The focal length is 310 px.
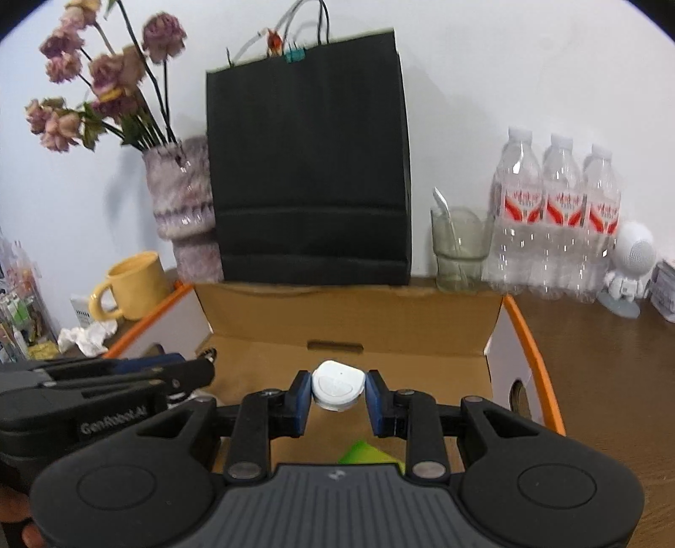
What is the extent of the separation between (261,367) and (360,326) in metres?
0.106

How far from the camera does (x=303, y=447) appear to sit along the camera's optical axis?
219mm

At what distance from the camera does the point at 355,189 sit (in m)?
0.324

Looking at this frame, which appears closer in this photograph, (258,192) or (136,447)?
(136,447)

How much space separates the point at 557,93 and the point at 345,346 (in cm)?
43.6

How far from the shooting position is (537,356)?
6.97 inches

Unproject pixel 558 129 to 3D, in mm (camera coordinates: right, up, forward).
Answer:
(298, 236, 297)

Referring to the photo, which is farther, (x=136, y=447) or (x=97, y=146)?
(x=97, y=146)

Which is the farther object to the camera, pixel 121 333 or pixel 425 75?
pixel 121 333

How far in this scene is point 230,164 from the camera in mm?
352

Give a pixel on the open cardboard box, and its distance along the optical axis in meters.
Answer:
(523, 350), 0.198 meters

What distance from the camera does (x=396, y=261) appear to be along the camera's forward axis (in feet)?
1.151

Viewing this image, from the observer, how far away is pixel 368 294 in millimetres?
281

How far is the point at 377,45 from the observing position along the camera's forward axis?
23.4cm

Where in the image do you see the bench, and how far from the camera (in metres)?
(603, 380), 0.230 metres

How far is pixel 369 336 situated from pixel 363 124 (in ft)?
0.717

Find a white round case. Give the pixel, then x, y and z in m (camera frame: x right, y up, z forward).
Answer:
(337, 386), at (0.000, -0.035, 0.130)

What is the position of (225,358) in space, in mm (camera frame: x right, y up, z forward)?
(-121, -59, 317)

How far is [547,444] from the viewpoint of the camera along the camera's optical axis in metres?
0.056

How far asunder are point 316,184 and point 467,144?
21.4 cm
